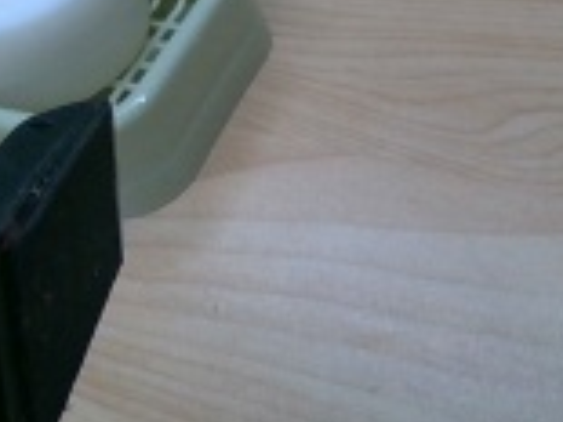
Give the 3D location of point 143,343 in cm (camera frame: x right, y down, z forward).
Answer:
(-3.4, 3.2, 20.0)

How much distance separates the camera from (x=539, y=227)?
19.0 centimetres

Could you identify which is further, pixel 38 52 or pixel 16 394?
pixel 38 52

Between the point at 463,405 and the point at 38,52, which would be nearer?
the point at 463,405

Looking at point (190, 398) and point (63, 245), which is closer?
point (63, 245)

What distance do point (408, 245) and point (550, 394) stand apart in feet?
0.158

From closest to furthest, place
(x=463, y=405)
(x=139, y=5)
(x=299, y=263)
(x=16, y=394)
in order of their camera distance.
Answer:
(x=16, y=394) < (x=463, y=405) < (x=299, y=263) < (x=139, y=5)

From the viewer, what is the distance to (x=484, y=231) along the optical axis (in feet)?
0.634

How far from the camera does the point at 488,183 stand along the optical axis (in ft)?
0.660

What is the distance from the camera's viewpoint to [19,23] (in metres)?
0.207

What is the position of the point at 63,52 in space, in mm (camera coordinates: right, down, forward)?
(-59, -43, 213)

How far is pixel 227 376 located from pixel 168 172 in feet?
0.194

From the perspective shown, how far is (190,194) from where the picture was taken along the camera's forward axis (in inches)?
8.80

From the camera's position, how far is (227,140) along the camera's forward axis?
0.760 feet

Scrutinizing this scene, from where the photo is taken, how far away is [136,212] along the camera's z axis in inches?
8.74

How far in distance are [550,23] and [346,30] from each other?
0.062 meters

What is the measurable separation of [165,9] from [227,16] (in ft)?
0.120

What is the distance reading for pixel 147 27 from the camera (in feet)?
0.768

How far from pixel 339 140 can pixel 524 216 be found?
2.20 inches

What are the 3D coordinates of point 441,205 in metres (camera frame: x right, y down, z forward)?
(0.041, -0.002, 0.201)

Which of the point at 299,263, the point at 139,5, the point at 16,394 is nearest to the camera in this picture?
the point at 16,394

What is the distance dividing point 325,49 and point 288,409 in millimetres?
114

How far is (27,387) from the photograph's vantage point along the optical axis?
7.5 cm
